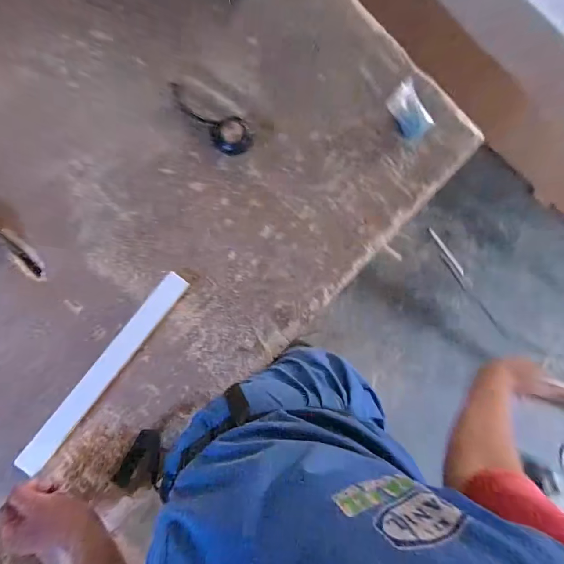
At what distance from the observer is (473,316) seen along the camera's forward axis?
143.1cm

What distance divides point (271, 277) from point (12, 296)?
427mm

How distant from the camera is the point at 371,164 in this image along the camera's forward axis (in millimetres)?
620

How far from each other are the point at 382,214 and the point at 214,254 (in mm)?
315

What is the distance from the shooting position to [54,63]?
0.55 metres

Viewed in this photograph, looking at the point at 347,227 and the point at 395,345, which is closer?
the point at 347,227

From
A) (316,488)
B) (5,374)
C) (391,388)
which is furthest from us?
(391,388)

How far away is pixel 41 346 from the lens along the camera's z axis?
0.55m

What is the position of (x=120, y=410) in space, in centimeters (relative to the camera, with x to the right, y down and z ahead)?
(-26.5, 21.1, 54.6)

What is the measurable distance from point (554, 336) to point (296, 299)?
1.44 metres

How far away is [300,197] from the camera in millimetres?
600

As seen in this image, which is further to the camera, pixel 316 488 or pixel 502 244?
pixel 502 244

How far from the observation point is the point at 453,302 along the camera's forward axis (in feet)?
4.69

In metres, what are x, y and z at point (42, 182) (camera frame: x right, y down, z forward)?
(-0.407, -0.168, 0.565)

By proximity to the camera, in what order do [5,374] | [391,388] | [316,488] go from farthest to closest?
[391,388], [5,374], [316,488]

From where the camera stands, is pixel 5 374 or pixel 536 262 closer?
pixel 5 374

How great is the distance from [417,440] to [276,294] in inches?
44.83

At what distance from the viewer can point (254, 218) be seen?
58.8 cm

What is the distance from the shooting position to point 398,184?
618 mm

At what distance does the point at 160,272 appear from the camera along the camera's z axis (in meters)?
0.57

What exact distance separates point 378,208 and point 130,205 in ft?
1.45

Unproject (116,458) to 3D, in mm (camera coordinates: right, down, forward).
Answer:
(-268, 286, 537)

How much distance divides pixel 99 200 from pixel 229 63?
1.101ft
